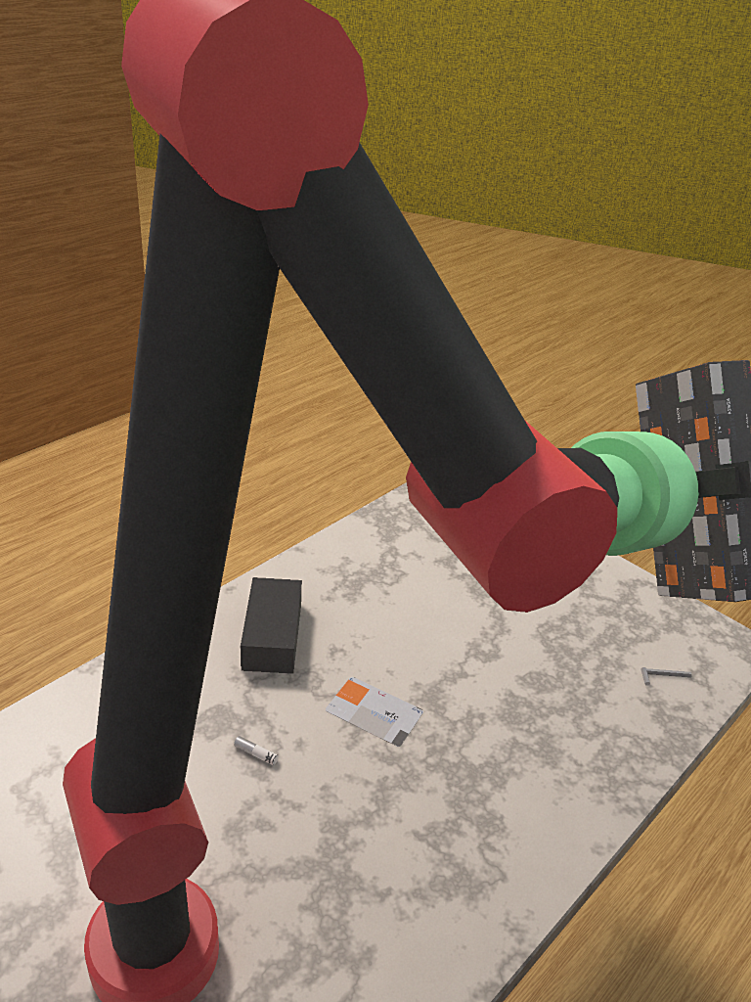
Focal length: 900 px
Question: Check whether the width of the block seen at column 271, row 625 is under 7.7cm. (Y/N)
Answer: Y

Question: Give the true size of the card seen at column 375, row 711 along its longest axis. I need it in centimetres. Round it.
Answer: 8cm

Question: Range to the box seen at column 709, row 438 (centimetres)? Round it.
Answer: 64cm

